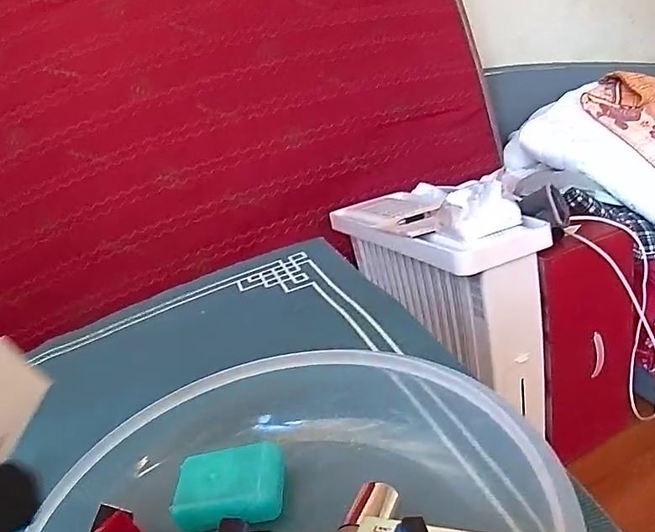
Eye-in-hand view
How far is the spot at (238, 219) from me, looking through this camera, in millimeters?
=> 1238 millimeters
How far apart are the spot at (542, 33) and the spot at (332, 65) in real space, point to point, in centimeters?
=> 102.3 centimeters
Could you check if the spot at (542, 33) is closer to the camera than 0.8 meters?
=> no
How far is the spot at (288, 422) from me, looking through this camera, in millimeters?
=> 239 millimeters
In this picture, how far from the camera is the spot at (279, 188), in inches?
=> 49.9 inches
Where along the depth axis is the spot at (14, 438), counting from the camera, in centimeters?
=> 12.6 centimeters
